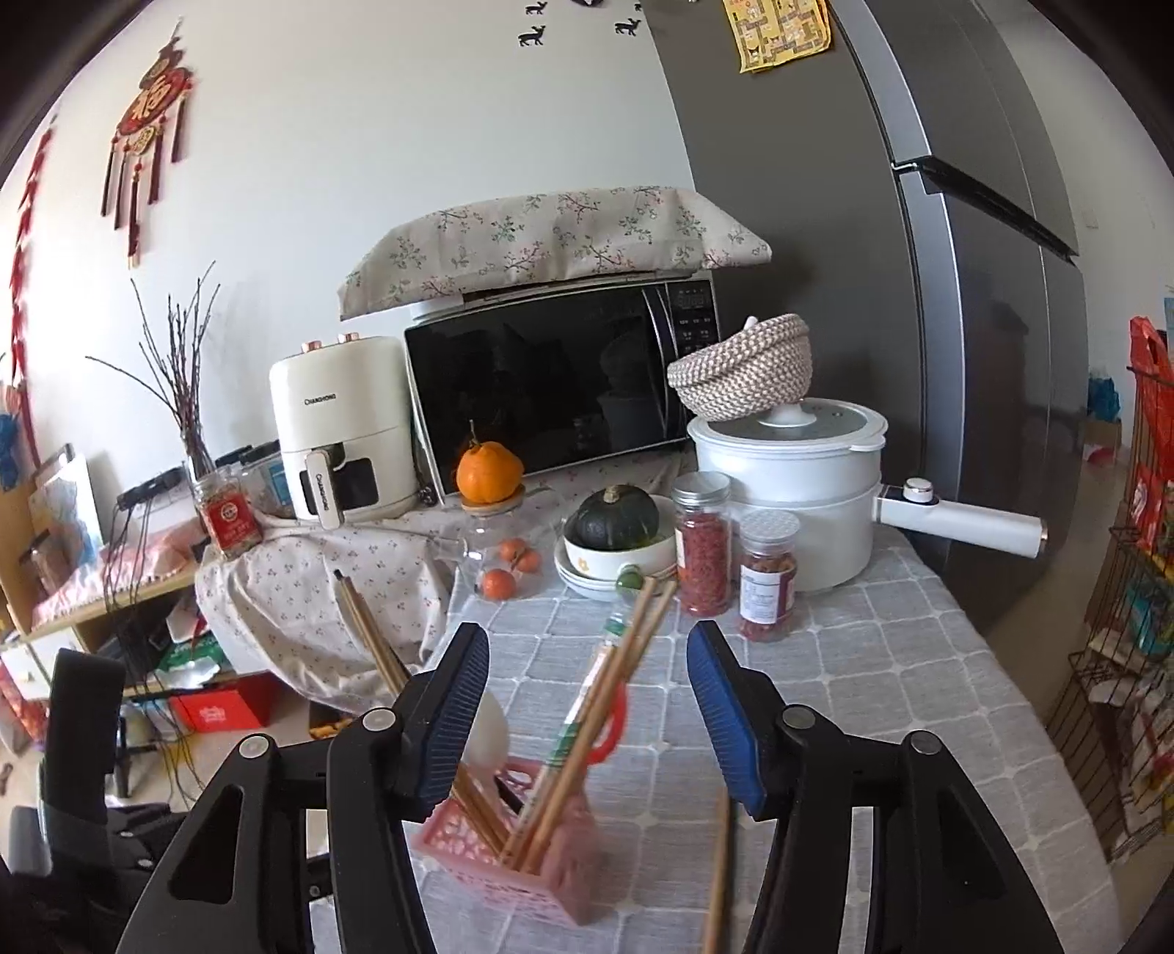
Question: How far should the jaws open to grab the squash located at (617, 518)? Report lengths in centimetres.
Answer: ~10.4 cm

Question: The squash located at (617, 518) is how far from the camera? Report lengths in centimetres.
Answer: ~51.3 cm

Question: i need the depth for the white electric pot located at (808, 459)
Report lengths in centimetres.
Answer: ~38.5 cm

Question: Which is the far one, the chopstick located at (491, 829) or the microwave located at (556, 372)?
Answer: the microwave

